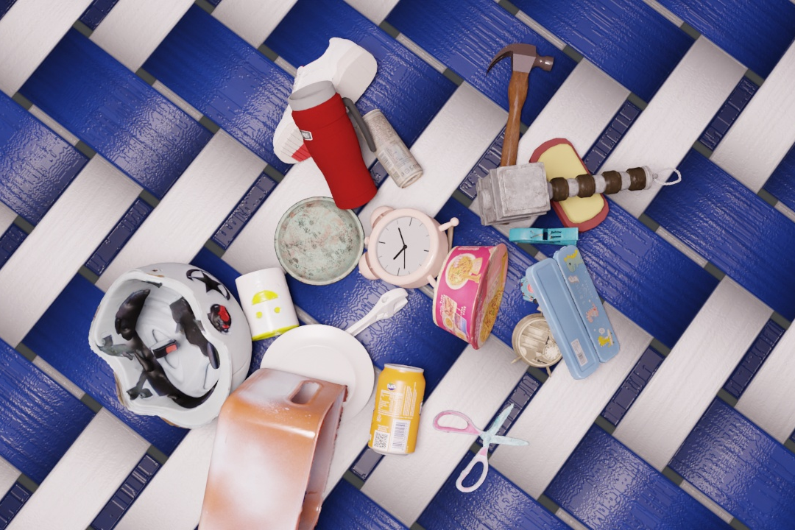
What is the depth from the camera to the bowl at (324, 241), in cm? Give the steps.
Opposite edges: (274, 241), (364, 241)
Real span parallel to the image plane: about 15.5 cm
Span in the image = 364 - 274 = 90 px
Focal length: about 680 px
Depth = focal length * real span / span in the image = 680 * 15.5 / 90 = 117.1 cm
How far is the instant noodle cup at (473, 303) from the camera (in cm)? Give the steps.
Opposite edges: (475, 246), (475, 349)
Real span parallel to the image plane: about 16.9 cm
Span in the image = 349 - 246 = 103 px
Depth = focal length * real span / span in the image = 680 * 16.9 / 103 = 111.6 cm
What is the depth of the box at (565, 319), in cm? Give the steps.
Opposite edges: (534, 263), (595, 370)
Real span parallel to the image plane: about 20.7 cm
Span in the image = sqrt((595 - 534)^2 + (370 - 263)^2) = 123 px
Depth = focal length * real span / span in the image = 680 * 20.7 / 123 = 114.4 cm
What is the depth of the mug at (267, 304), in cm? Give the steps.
Opposite edges: (257, 270), (276, 336)
Real span parallel to the image plane: about 11.5 cm
Span in the image = sqrt((276 - 257)^2 + (336 - 270)^2) = 69 px
Depth = focal length * real span / span in the image = 680 * 11.5 / 69 = 113.3 cm
